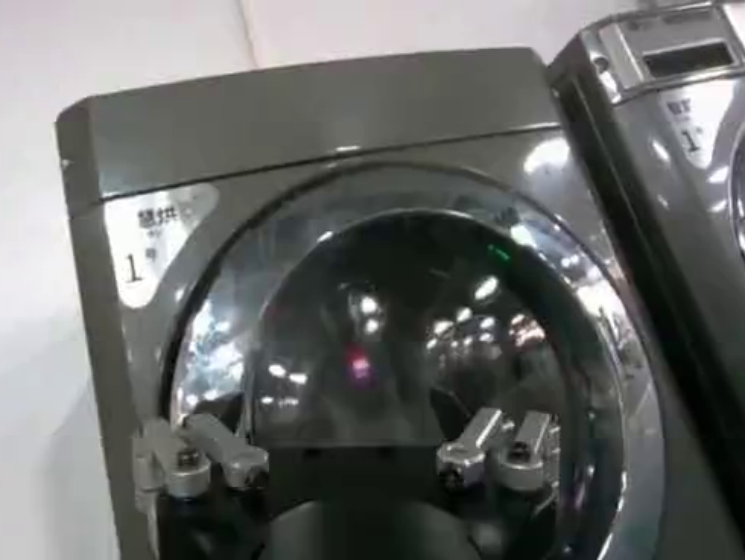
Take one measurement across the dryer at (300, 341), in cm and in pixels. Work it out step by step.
Physical span ≈ 57.0 cm
Edges: (93, 370), (633, 296)
Apparent span = √((633 - 93)² + (370 - 296)²) = 545 px
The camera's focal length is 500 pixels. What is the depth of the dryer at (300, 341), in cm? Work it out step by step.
Depth = focal length × physical span / apparent span = 500 × 57.0 / 545 = 52.3 cm
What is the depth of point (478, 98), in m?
0.594
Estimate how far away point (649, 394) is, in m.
0.520
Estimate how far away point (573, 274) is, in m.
0.540
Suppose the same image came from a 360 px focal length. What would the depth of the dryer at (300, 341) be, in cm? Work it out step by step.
Depth = focal length × physical span / apparent span = 360 × 57.0 / 545 = 37.7 cm
